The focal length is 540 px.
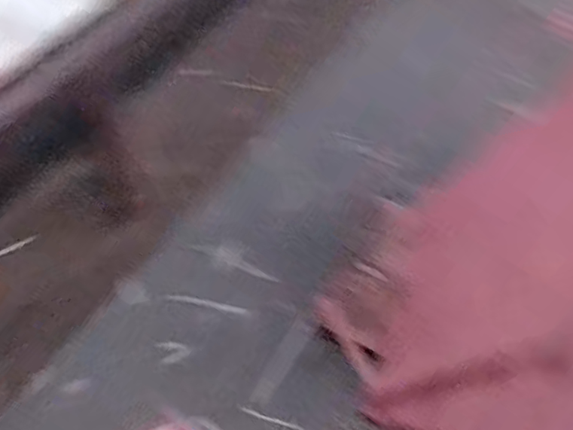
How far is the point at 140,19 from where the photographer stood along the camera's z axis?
1588mm

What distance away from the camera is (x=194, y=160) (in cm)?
208.3

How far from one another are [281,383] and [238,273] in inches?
16.46

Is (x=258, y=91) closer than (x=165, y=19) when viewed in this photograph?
No

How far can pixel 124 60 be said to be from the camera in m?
1.671

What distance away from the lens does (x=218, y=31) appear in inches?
76.26

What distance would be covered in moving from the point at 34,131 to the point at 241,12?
89.1cm

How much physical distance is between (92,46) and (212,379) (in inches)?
40.82

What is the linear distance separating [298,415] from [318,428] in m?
0.075

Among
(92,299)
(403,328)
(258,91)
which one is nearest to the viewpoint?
(403,328)

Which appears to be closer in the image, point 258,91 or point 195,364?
point 195,364

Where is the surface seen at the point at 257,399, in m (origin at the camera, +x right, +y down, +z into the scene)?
(-0.093, 0.585, 1.649)

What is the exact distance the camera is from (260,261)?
74.40 inches

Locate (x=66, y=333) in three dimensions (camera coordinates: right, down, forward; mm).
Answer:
(-717, 386, 1688)

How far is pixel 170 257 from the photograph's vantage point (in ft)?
6.146

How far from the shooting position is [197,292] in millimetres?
1849

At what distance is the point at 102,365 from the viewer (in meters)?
1.607

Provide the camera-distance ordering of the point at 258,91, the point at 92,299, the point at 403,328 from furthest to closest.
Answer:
the point at 258,91 → the point at 92,299 → the point at 403,328

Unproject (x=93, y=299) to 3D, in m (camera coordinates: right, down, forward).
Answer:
(-0.648, 0.284, 1.755)

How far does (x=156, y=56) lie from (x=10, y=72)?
23.21 inches

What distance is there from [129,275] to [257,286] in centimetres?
44.3

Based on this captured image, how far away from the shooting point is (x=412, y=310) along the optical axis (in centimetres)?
158.7

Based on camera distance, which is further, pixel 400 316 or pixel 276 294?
pixel 276 294
